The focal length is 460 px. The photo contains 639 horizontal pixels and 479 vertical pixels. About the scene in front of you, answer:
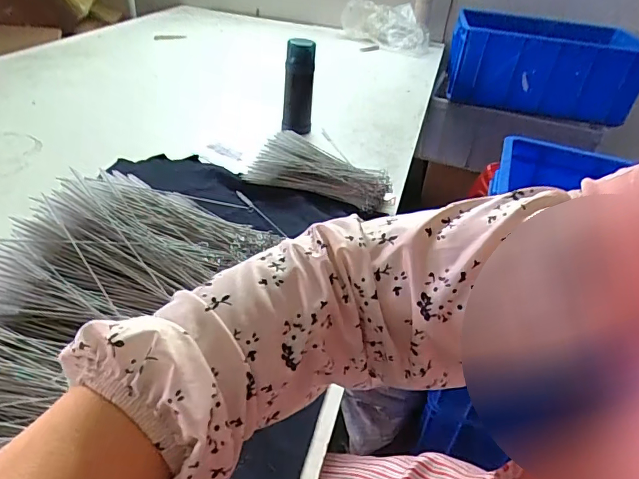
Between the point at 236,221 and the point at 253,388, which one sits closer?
the point at 253,388

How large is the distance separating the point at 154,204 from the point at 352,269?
426 millimetres

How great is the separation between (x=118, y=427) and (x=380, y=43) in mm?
1748

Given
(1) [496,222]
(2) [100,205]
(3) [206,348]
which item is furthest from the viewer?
(2) [100,205]

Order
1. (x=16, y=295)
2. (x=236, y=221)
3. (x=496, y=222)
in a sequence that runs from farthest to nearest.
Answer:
(x=236, y=221) → (x=16, y=295) → (x=496, y=222)

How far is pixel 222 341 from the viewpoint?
0.207 m

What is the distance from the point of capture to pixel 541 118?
1.480m

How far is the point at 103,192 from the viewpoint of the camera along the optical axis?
0.564m

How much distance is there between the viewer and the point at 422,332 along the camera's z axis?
225 mm

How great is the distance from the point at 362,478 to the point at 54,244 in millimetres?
420

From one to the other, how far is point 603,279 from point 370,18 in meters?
1.624

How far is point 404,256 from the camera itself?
23.0 centimetres

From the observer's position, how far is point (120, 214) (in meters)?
0.543

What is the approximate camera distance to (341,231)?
0.808 feet

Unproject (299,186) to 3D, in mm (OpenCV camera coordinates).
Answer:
(-36, -99, 847)

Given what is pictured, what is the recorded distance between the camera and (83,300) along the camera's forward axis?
0.464 meters

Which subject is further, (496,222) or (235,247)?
(235,247)

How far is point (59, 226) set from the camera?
511 mm

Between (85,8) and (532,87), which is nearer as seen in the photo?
(532,87)

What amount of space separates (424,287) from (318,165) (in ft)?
2.146

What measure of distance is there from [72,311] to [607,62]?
5.090 ft

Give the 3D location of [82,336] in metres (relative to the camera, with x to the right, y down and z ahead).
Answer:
(-0.109, 0.045, 0.210)

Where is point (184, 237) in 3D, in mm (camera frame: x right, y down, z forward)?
(-159, -2, 537)
